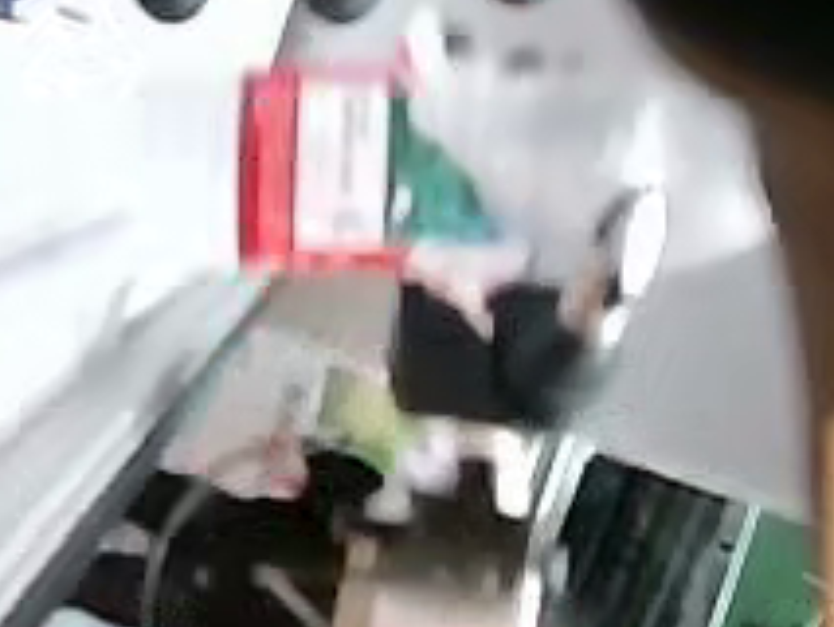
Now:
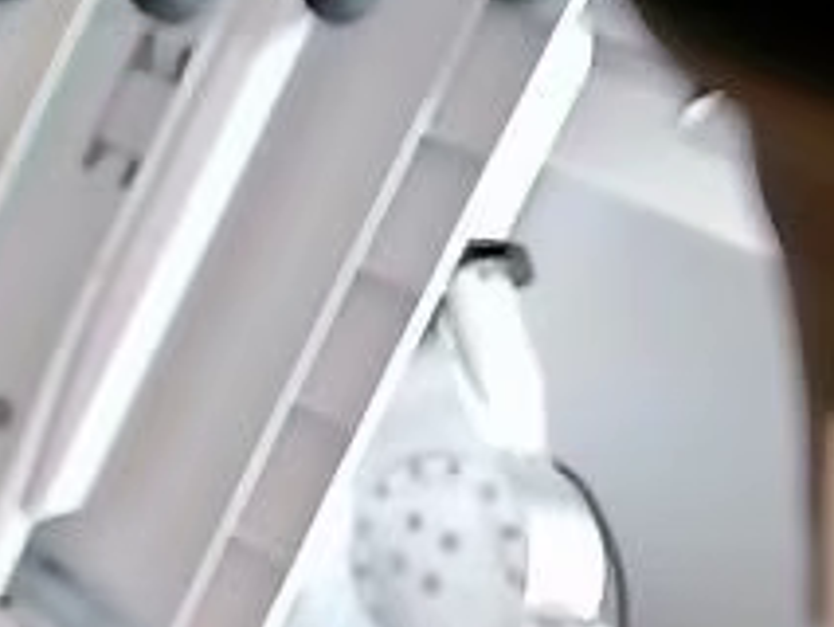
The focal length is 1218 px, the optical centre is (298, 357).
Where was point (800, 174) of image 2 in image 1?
on the gripper
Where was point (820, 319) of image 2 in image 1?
on the gripper
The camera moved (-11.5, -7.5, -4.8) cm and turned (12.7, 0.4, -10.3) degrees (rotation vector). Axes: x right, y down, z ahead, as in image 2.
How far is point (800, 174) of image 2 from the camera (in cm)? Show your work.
Same point in image 1: it moves with the camera, so can't triangulate
Depth ≈ 7.5 cm
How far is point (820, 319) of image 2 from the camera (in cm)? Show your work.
Same point in image 1: it moves with the camera, so can't triangulate
Depth ≈ 8.4 cm
